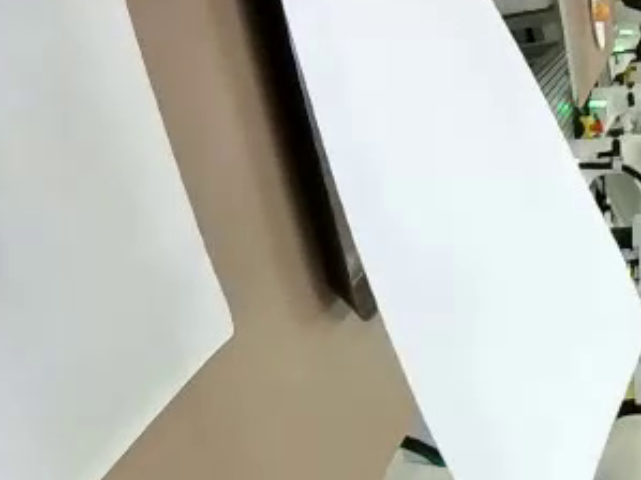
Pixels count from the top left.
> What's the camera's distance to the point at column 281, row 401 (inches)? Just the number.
21.7
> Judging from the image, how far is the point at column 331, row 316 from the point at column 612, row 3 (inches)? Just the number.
98.0
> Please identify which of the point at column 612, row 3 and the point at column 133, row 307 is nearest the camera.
point at column 133, row 307
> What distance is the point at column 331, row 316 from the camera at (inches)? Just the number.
24.8
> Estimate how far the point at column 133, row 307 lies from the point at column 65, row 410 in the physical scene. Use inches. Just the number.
3.0
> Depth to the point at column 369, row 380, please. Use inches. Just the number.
27.0
